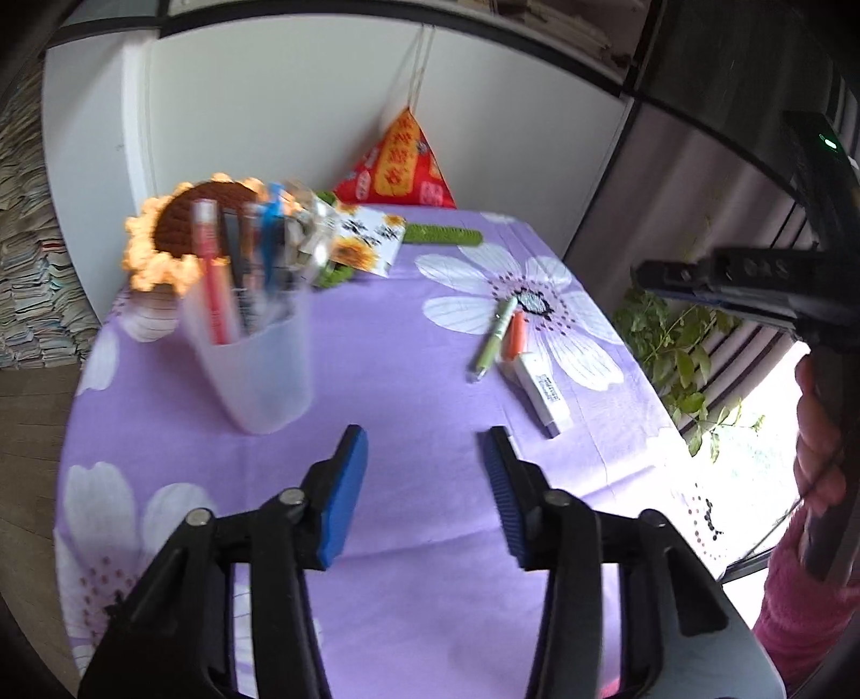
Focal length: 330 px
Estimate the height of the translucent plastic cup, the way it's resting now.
I'd say 0.092 m.
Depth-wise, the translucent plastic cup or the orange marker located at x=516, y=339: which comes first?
Looks like the translucent plastic cup.
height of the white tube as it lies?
It's 0.018 m tall.
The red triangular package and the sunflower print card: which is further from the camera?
Looks like the red triangular package.
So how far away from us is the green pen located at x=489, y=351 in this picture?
I'd estimate 0.290 m.
